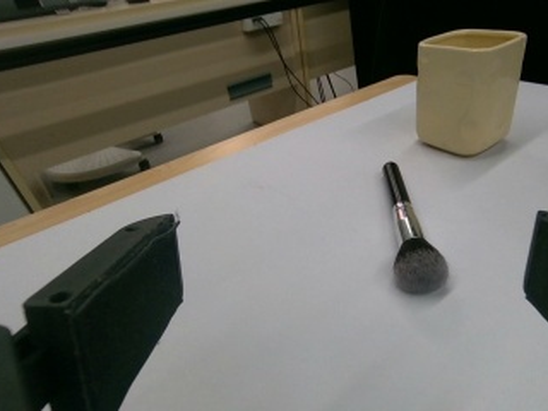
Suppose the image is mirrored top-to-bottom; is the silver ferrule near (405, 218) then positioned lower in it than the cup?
No
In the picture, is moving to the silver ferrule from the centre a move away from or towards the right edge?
Towards
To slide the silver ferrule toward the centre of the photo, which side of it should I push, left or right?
Right
